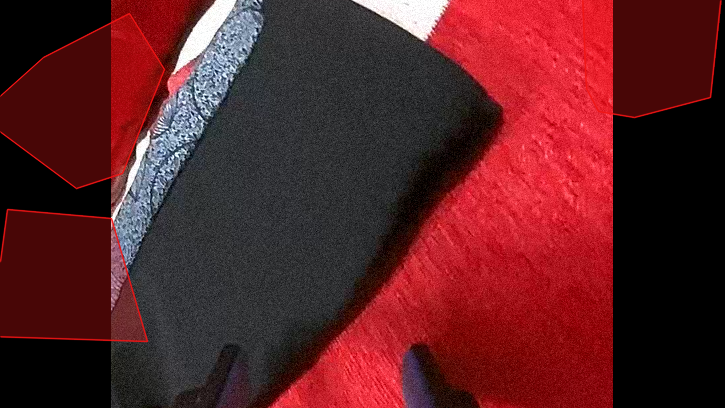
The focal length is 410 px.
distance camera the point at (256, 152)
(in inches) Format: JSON {"estimate_in": 6.6}
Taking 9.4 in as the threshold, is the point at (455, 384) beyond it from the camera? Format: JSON {"estimate": false}
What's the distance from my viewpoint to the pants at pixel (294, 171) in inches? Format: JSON {"estimate_in": 6.1}
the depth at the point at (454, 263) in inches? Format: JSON {"estimate_in": 5.0}
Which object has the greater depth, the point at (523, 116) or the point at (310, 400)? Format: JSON {"estimate": "point at (310, 400)"}
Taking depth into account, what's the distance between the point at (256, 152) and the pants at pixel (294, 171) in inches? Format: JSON {"estimate_in": 0.9}
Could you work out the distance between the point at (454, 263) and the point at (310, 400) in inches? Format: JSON {"estimate_in": 3.2}
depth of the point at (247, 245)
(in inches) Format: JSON {"estimate_in": 6.5}
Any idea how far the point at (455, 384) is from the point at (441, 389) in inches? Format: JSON {"estimate_in": 1.3}
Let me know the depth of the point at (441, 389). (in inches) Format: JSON {"estimate_in": 3.5}
